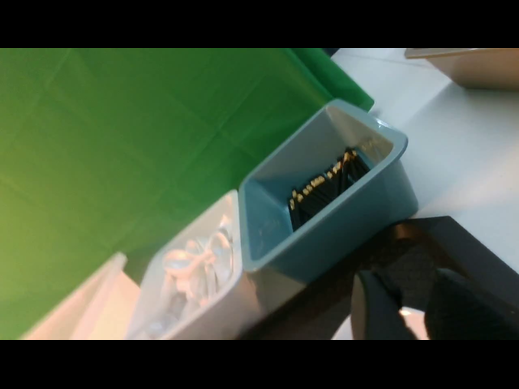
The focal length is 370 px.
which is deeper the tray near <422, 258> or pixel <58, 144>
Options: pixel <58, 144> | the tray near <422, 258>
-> pixel <58, 144>
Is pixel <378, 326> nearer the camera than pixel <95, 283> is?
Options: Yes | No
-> Yes
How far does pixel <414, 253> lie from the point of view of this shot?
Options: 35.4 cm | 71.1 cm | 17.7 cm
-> 35.4 cm
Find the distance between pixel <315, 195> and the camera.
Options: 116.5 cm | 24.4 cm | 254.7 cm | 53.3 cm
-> 53.3 cm
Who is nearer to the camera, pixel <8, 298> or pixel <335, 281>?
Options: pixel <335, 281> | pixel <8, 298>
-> pixel <335, 281>
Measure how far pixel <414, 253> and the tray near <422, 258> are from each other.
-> 1.2 cm
